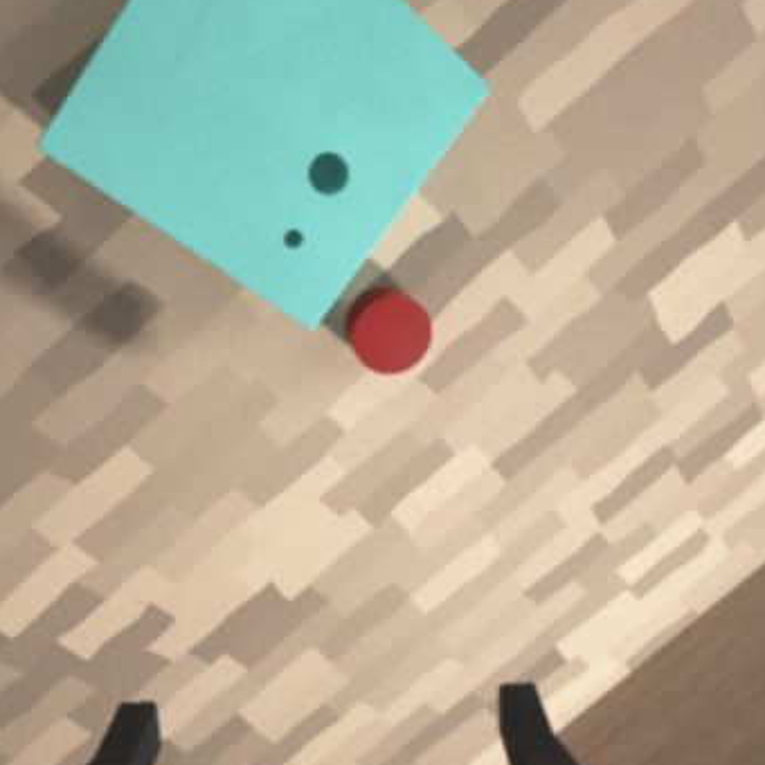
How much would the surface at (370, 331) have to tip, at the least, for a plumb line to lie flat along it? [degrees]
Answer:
90
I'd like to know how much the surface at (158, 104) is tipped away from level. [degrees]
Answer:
0
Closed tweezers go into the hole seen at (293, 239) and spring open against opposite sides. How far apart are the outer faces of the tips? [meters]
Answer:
0.005
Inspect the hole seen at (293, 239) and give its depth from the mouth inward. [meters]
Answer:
0.005
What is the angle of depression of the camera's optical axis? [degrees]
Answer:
63
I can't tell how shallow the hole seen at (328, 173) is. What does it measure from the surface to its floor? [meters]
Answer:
0.009
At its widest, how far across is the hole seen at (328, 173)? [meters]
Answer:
0.009
